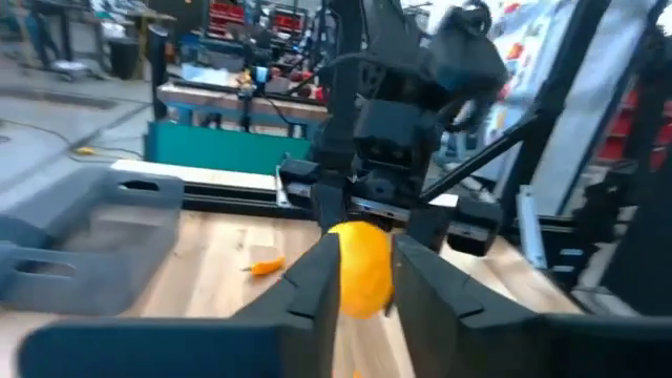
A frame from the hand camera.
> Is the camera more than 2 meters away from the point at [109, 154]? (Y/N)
Y.
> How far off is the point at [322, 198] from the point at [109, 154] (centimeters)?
~312.7 centimeters
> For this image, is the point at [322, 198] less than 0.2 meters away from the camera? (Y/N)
N.
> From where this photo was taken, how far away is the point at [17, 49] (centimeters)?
Roughly 424.9 centimeters from the viewpoint.
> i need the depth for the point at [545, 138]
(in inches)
It's about 23.2 inches away.
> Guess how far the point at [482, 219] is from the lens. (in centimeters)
About 24.9 centimeters.
